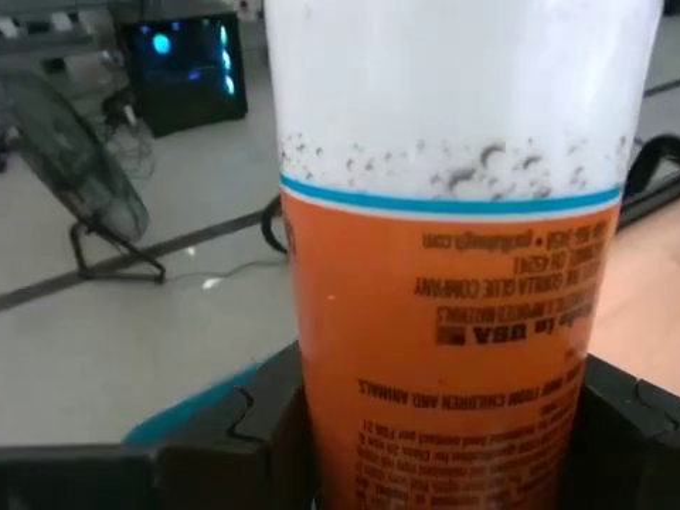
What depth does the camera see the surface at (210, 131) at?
88.9 inches

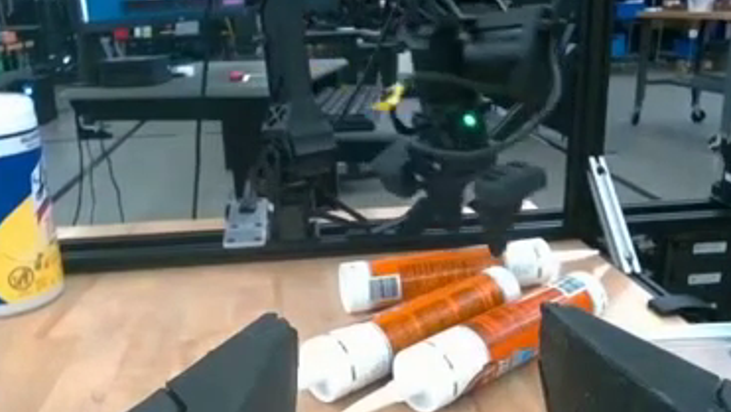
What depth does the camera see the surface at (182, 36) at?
58.3 inches

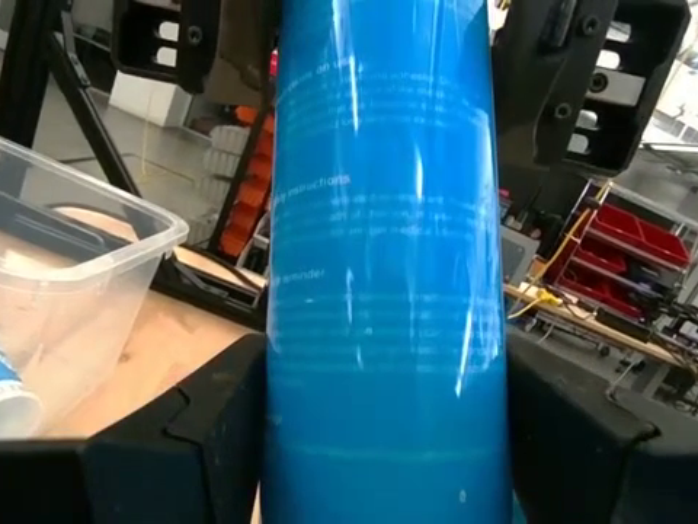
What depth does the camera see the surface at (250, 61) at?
5.0 inches

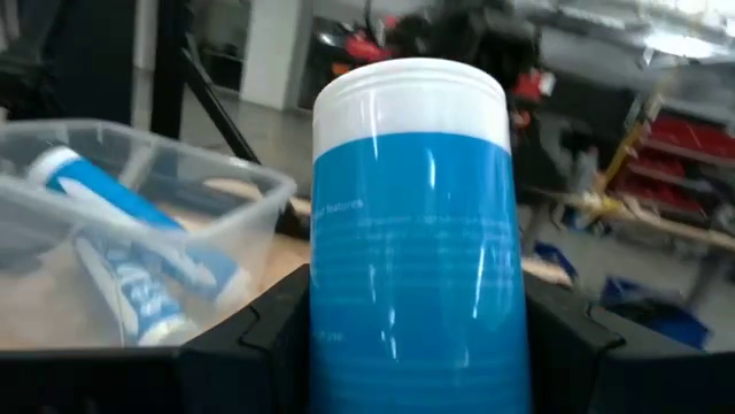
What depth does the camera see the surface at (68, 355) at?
1.3 inches

